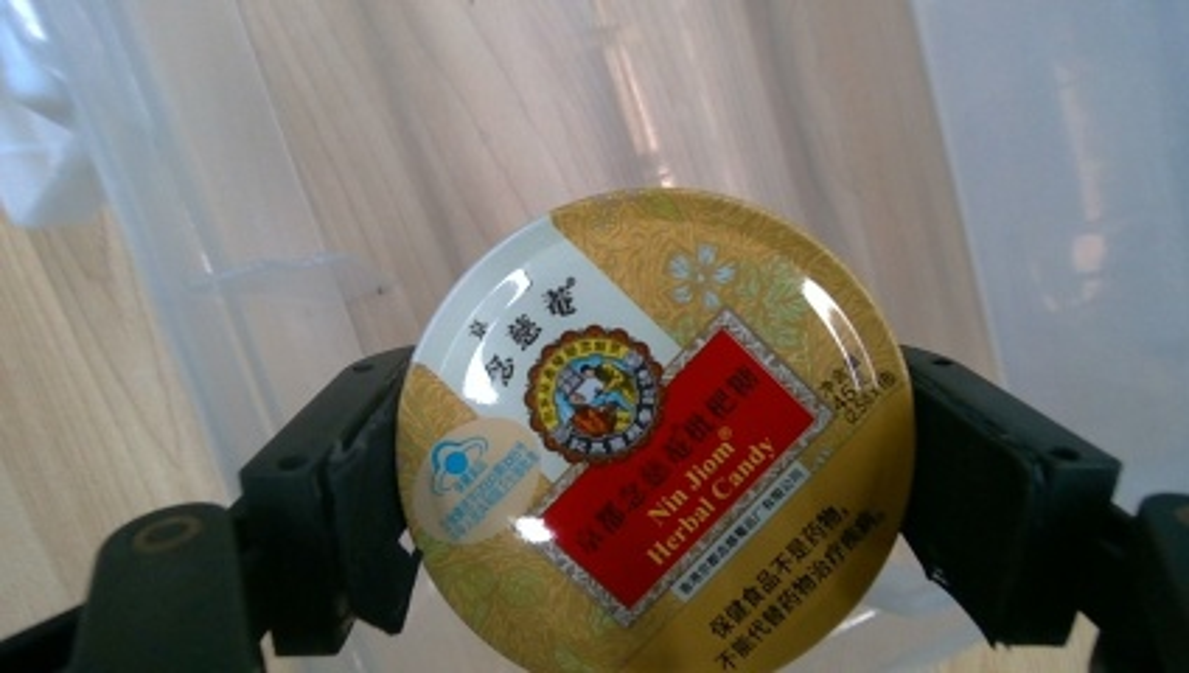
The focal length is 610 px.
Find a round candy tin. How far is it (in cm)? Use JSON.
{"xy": [654, 441], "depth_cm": 7.8}
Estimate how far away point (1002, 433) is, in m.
0.068
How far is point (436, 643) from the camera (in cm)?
19.2
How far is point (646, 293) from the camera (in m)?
0.076
